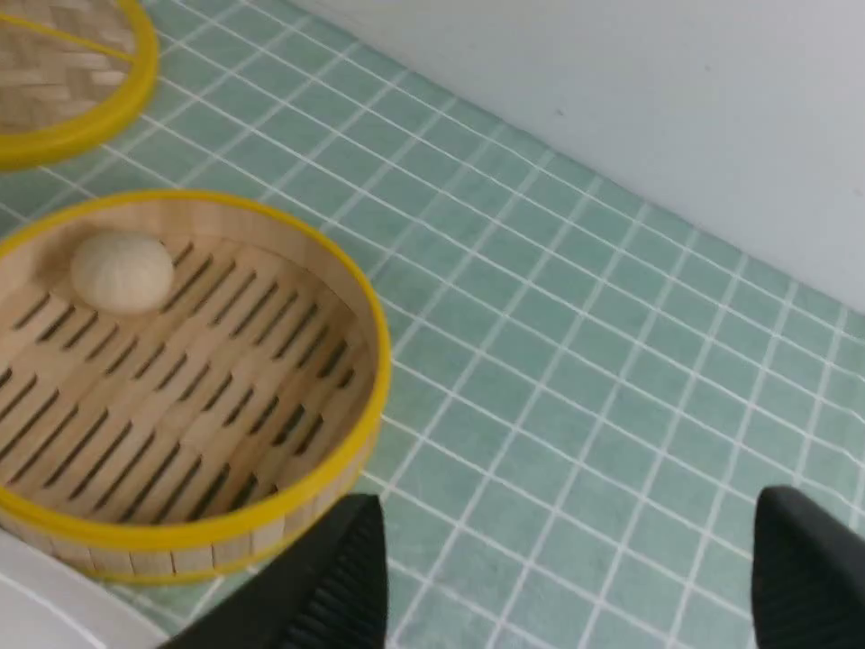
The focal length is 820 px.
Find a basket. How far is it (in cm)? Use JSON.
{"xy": [165, 532], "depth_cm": 37.8}
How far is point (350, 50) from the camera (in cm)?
70.8
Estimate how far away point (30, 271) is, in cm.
46.1
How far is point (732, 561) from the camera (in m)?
0.529
